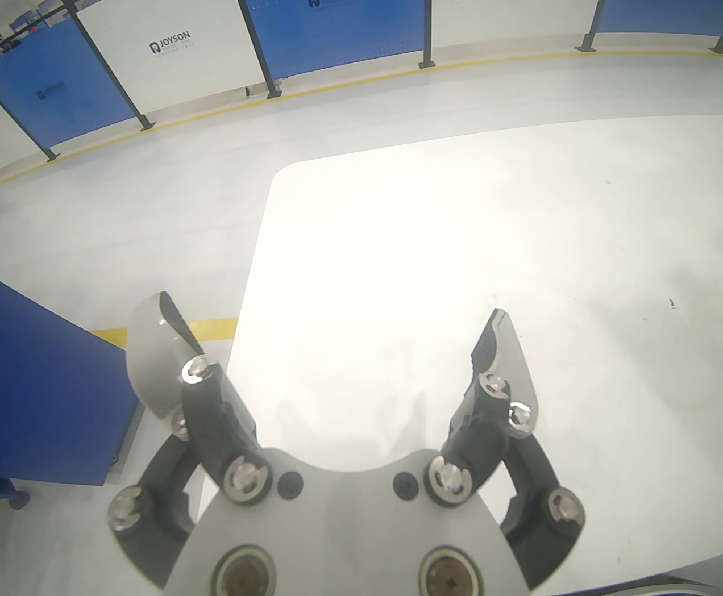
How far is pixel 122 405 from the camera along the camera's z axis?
0.99 m

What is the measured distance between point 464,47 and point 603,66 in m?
1.20

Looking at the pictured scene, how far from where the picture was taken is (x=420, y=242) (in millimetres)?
368

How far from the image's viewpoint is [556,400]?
9.30 inches

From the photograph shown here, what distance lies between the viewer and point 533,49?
234.1cm

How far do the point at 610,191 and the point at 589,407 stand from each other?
1.084ft

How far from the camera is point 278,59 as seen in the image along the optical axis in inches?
93.70

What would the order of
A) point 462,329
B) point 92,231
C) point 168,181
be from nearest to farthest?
point 462,329
point 92,231
point 168,181

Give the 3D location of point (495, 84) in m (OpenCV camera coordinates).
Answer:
(1.081, -1.710, 2.112)

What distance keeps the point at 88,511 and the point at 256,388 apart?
1371 millimetres

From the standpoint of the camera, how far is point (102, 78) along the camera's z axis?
7.662 ft

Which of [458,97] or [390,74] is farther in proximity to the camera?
[390,74]

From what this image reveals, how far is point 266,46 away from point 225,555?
3309 millimetres

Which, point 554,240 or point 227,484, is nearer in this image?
point 227,484

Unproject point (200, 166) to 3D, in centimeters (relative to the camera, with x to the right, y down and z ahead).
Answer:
(-130.6, -106.5, 210.7)

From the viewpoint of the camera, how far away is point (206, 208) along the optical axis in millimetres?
1767

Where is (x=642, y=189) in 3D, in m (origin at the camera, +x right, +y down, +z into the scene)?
(0.405, -0.156, 0.372)

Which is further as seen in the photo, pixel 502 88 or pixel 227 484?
pixel 502 88

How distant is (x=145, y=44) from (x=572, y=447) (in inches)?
148.12

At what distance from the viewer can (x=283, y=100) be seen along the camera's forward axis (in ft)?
8.53

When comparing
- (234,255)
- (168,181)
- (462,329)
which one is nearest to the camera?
(462,329)

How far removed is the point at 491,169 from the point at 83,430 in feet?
4.54

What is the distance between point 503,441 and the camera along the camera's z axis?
0.07 meters
